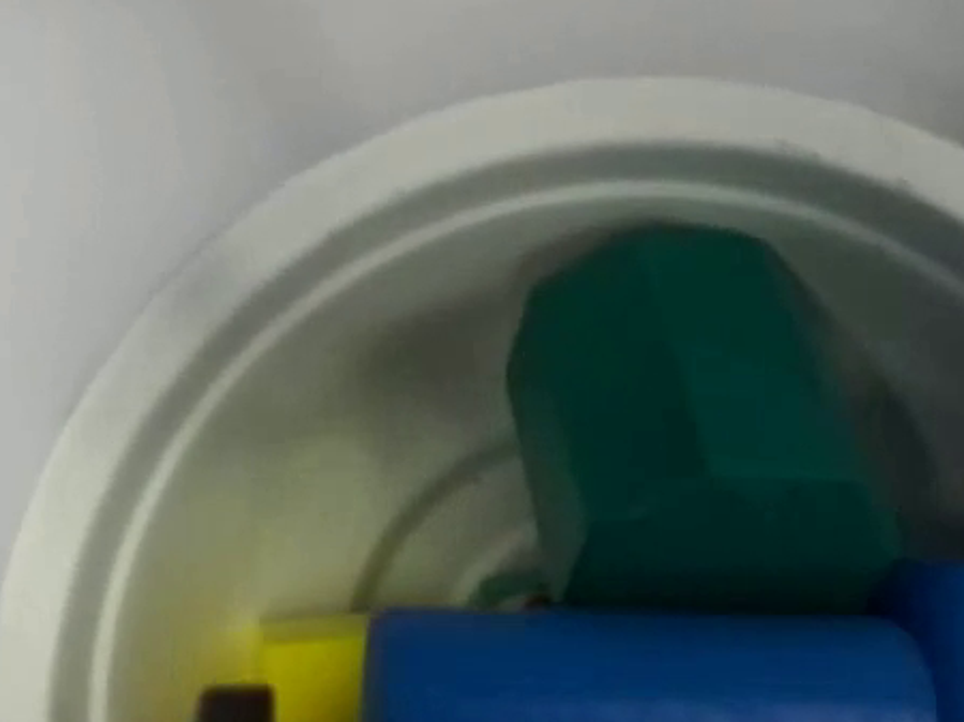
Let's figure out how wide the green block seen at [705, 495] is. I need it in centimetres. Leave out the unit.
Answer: 4.1
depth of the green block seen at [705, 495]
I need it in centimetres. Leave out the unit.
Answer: 18.2
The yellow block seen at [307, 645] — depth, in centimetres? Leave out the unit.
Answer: 21.6
